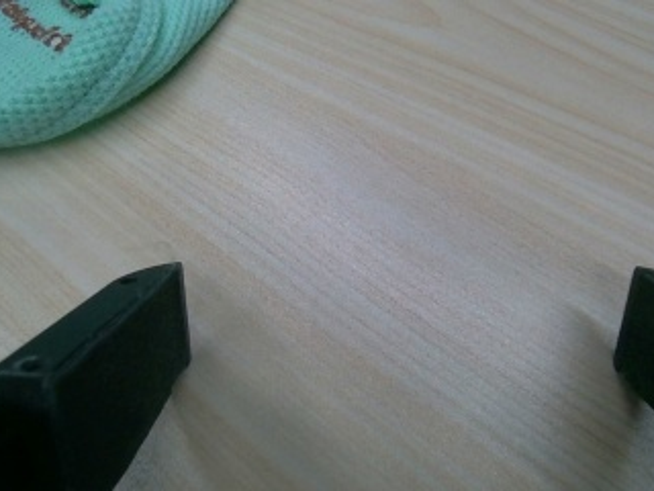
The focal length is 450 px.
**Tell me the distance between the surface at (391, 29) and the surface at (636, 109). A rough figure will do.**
8 centimetres

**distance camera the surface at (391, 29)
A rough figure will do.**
14 centimetres

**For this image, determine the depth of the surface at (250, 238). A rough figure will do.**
11 centimetres

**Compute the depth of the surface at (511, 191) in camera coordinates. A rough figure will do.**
11 centimetres

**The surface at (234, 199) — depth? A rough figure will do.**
12 centimetres

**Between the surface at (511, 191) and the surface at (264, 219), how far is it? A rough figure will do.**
7 centimetres

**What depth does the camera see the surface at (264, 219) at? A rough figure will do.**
12 centimetres

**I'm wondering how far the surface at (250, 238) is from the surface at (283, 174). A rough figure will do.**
2 centimetres

